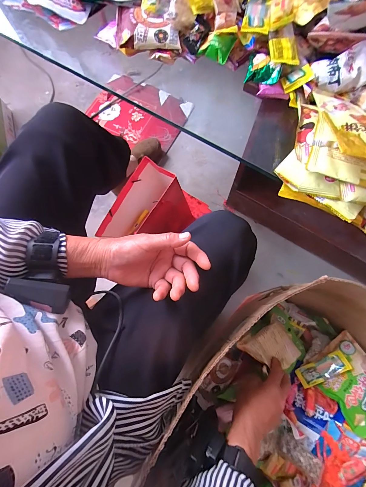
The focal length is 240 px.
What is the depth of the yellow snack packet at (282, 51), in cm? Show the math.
Opposite edges: (269, 51), (298, 51)
Actual size ≈ 4.1 cm
Size in pixels = 298 − 269 = 29 px
Depth = focal length × actual size ÷ size in pixels = 240 × 4.1 ÷ 29 = 33.9 cm
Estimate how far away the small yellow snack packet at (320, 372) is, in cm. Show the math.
Opposite edges: (298, 379), (346, 358)
Actual size ≈ 10.6 cm
Size in pixels = √((346 − 298)² + (379 − 358)²) = 52 px
Depth = focal length × actual size ÷ size in pixels = 240 × 10.6 ÷ 52 = 48.9 cm
